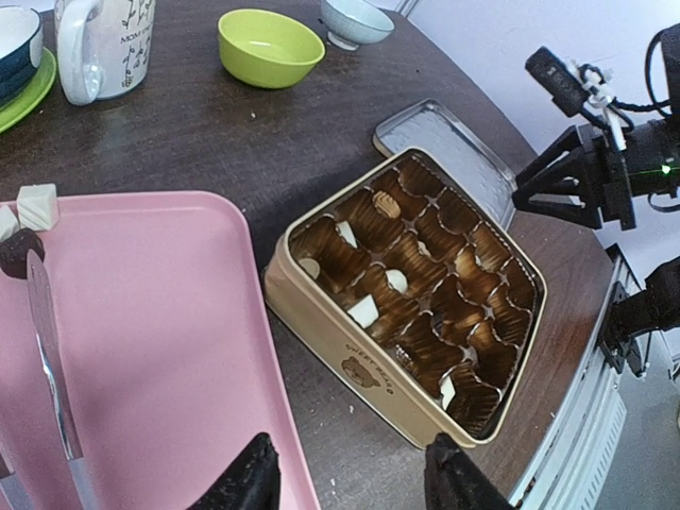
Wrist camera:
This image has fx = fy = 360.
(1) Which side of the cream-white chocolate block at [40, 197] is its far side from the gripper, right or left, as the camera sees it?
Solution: Left.
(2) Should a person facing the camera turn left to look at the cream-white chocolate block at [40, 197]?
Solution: No.
